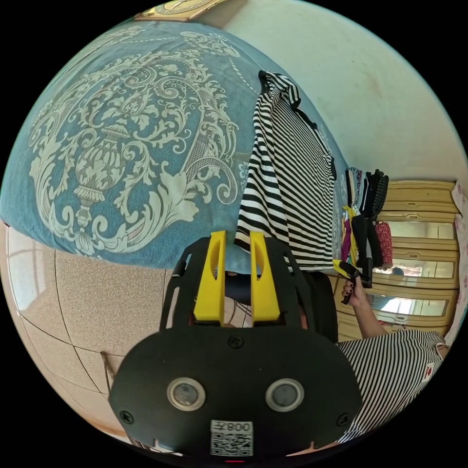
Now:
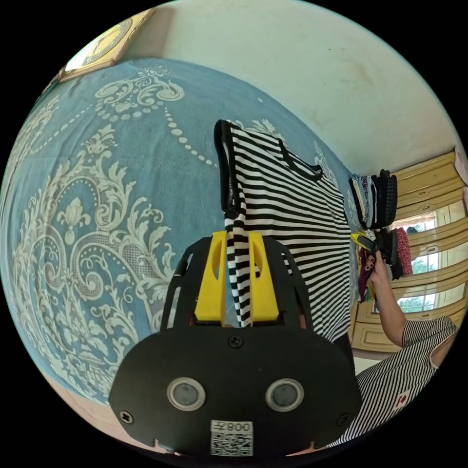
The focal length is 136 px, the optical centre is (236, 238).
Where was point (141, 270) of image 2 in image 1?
[206, 101]
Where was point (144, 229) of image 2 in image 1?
[213, 90]
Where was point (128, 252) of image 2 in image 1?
[201, 92]
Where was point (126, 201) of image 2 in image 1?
[206, 77]
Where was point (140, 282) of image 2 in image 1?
[202, 104]
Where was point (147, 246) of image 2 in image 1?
[213, 96]
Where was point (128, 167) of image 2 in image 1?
[209, 69]
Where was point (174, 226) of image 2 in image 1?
[229, 98]
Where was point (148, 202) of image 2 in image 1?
[218, 84]
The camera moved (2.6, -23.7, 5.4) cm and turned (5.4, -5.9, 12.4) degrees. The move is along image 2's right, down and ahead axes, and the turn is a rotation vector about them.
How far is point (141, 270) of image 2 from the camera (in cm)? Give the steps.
Match in image 1: (206, 101)
Lens distortion: too large to triangulate
Depth by eye ≈ 13.0 cm
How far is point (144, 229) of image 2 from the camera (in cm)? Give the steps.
Match in image 1: (213, 90)
Lens distortion: too large to triangulate
Depth by eye ≈ 13.8 cm
